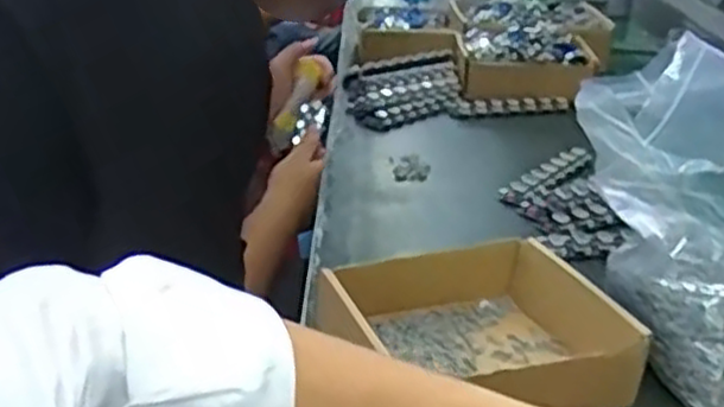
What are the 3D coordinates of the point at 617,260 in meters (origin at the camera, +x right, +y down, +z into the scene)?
(0.177, 0.039, 0.620)

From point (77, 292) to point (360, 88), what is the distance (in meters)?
0.795

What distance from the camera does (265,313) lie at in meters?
0.357

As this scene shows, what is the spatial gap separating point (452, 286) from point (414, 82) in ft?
1.700

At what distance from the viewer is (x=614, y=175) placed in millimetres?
605

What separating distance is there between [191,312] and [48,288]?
6.0cm

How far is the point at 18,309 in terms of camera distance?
329 mm

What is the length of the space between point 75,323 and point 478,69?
0.855 m

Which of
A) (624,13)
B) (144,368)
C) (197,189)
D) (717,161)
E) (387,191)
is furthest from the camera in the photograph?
(624,13)

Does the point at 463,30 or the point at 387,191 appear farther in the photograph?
the point at 463,30

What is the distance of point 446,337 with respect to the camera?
2.010 ft

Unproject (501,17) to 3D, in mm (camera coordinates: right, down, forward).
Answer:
(206, -277, 1286)

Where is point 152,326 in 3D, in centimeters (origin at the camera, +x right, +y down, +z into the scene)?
(-8.2, 4.8, 33.3)

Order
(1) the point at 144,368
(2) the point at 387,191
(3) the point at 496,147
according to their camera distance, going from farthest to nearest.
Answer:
1. (3) the point at 496,147
2. (2) the point at 387,191
3. (1) the point at 144,368

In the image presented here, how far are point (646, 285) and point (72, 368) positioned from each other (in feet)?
1.263

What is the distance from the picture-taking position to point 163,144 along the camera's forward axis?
100.8 centimetres

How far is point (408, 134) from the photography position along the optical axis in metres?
1.015

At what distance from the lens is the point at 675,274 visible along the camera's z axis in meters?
0.571

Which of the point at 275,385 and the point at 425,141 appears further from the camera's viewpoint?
the point at 425,141

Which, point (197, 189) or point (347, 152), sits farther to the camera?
point (197, 189)

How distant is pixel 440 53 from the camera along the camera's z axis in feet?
4.001

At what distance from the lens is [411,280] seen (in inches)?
24.77

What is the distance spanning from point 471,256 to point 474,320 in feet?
0.151
